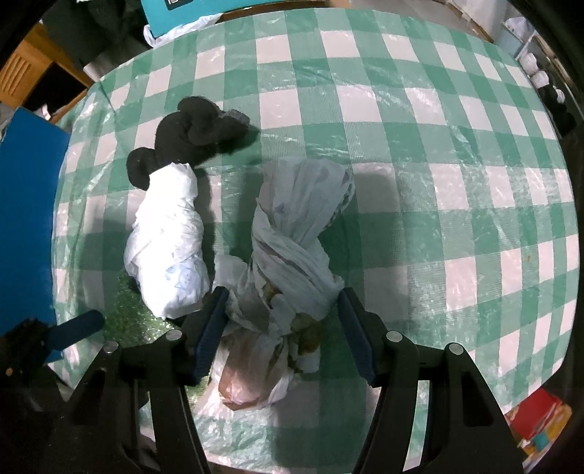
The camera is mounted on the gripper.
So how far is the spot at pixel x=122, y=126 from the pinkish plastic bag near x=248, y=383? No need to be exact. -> 24 centimetres
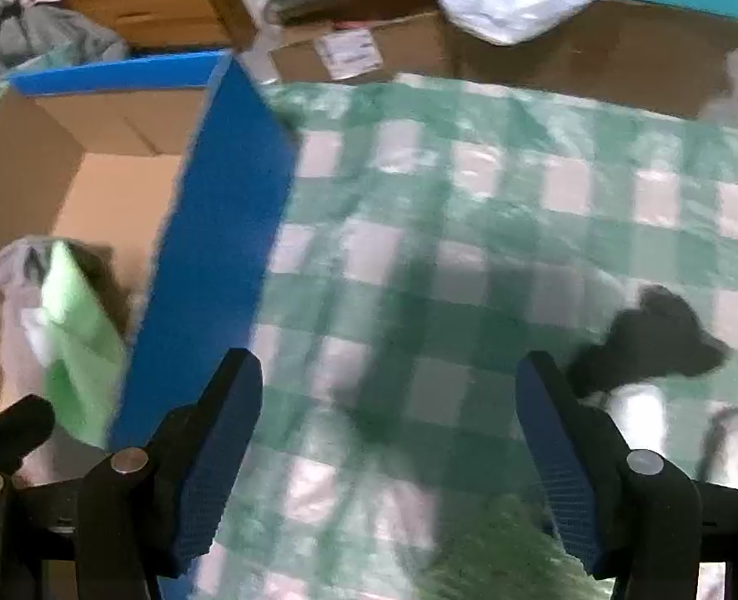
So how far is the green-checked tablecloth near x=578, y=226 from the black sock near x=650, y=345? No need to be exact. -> 9 centimetres
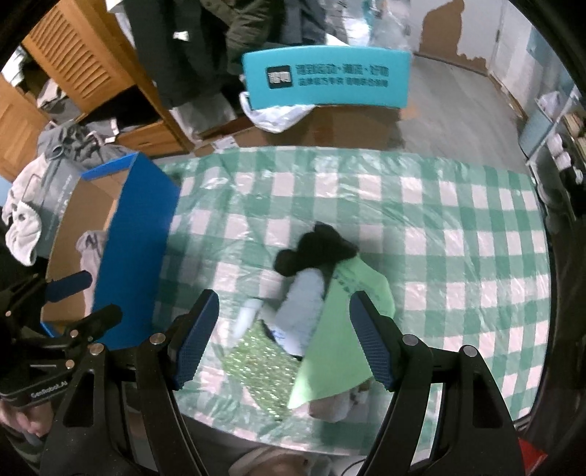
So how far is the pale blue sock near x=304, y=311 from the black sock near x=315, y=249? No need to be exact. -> 7 centimetres
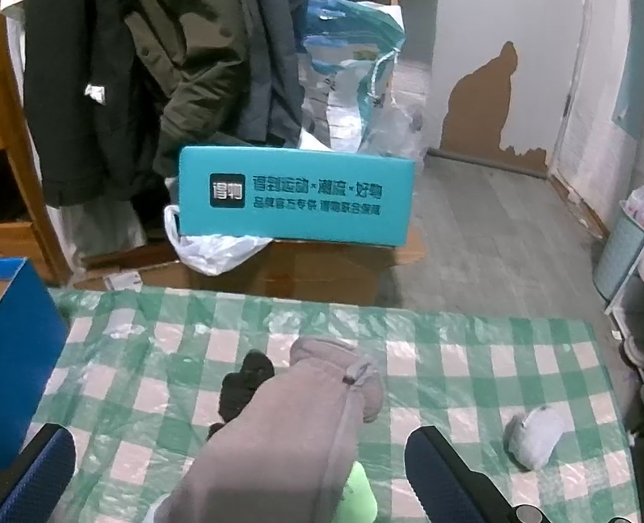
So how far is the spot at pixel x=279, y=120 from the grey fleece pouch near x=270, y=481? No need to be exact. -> 49 centimetres
